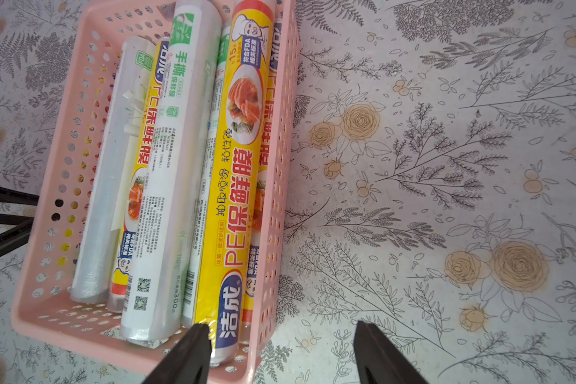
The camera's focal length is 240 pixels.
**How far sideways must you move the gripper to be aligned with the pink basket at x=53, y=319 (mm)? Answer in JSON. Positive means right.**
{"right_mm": -234}

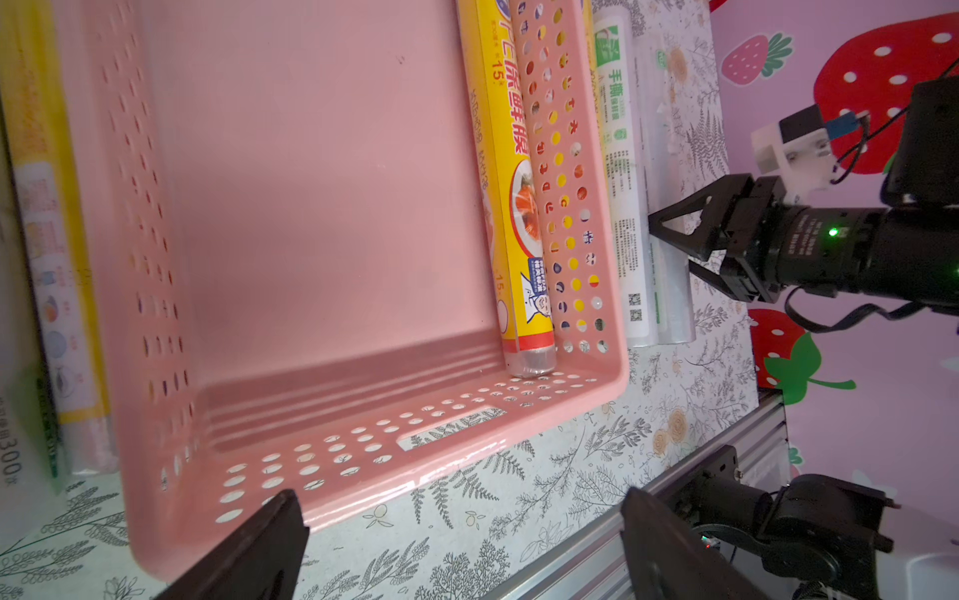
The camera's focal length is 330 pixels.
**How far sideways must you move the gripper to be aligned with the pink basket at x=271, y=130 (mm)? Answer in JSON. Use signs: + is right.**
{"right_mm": -119}

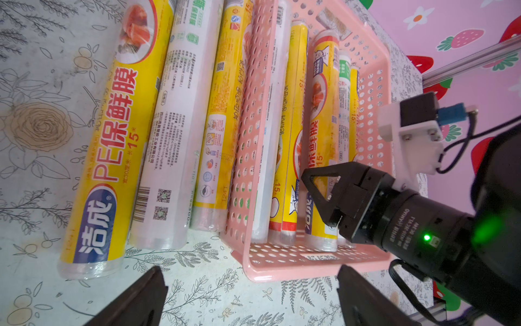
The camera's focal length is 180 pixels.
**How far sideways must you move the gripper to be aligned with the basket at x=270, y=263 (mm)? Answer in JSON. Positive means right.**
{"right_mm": 15}

